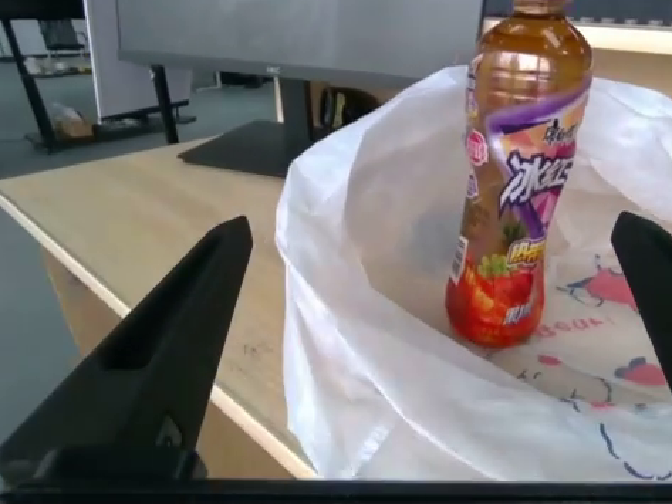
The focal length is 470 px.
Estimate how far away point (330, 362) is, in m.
0.22
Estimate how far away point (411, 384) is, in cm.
22.0
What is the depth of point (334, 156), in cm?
23.7
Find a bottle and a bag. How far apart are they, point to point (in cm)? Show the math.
Bottle: at (532, 66), depth ≈ 22.0 cm
Bag: at (418, 406), depth ≈ 21.4 cm
Gap in the image plane ≈ 16.8 cm
Depth gap = 22.0 - 21.4 = 0.6 cm
Total distance = sqrt(gap in the image plane^2 + depth gap^2) = sqrt(16.8^2 + 0.6^2) = 16.8 cm
